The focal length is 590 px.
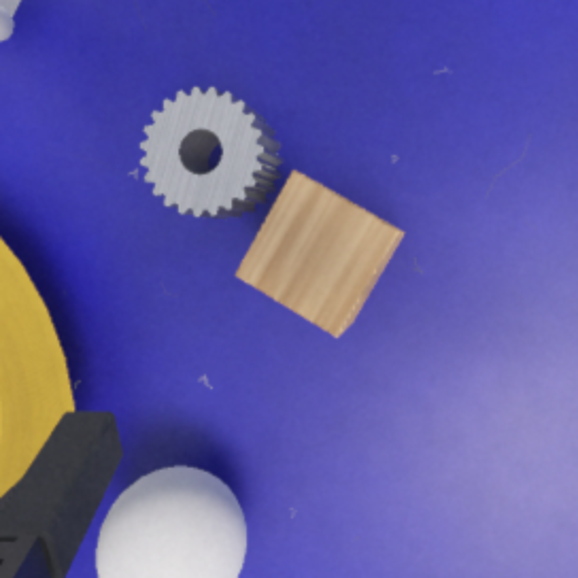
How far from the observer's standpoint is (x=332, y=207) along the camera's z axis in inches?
6.11

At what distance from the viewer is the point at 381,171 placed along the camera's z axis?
0.183 m

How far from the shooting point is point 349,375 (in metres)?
0.192

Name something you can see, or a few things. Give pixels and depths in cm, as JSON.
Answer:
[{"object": "ball", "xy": [171, 547], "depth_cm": 16.7}, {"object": "block", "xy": [319, 253], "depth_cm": 15.7}, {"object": "gear", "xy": [194, 145], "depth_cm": 18.3}]

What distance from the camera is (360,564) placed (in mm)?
196

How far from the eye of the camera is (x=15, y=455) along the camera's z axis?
213mm
